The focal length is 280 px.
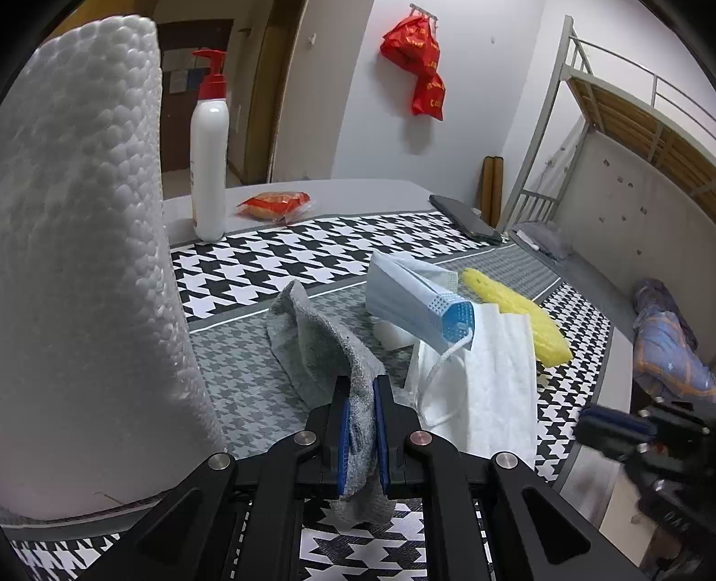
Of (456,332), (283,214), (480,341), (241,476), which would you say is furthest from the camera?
(283,214)

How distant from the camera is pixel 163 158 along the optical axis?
8.475 ft

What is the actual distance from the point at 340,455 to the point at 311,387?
0.275 ft

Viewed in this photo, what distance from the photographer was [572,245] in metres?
1.681

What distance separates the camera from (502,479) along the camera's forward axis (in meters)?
0.055

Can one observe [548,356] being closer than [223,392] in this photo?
No

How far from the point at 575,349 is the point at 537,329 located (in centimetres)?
14.0

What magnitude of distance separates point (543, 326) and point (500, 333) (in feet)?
0.192

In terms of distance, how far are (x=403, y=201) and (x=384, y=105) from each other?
106.8 centimetres

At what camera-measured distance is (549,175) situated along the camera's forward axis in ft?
5.655

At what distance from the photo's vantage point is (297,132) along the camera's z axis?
4.945ft

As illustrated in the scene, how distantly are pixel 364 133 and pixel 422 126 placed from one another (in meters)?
0.415

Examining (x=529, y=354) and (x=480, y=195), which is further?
(x=480, y=195)

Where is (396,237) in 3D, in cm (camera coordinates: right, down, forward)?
(4.8, -6.6, 34.6)

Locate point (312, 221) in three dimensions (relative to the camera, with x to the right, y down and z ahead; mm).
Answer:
(-56, -85, 334)

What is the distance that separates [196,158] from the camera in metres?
0.206

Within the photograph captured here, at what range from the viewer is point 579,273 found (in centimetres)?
126.1

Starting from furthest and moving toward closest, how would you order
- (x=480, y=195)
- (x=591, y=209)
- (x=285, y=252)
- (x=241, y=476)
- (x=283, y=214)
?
(x=480, y=195) → (x=591, y=209) → (x=283, y=214) → (x=285, y=252) → (x=241, y=476)

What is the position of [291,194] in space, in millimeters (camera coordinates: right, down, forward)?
(-81, -118, 323)

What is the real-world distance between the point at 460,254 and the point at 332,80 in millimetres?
1330

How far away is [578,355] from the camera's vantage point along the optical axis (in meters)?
0.237

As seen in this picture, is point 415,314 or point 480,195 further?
point 480,195

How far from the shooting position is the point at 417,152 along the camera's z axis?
1.519 m
